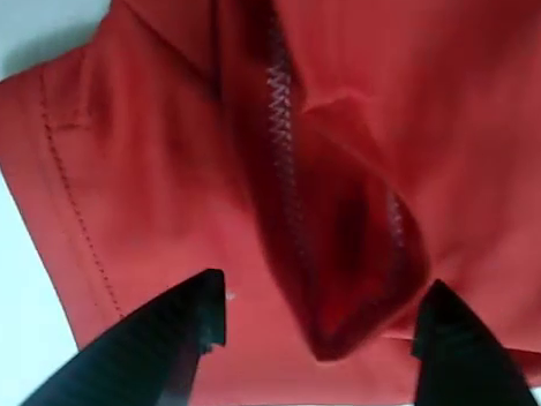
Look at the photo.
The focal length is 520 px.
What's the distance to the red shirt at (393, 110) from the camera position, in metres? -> 0.128
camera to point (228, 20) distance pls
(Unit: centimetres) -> 11.6
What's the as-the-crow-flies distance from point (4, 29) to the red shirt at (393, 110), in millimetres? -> 94
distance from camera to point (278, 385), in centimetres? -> 16.8
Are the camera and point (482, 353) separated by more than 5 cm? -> yep
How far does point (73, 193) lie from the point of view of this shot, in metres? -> 0.135
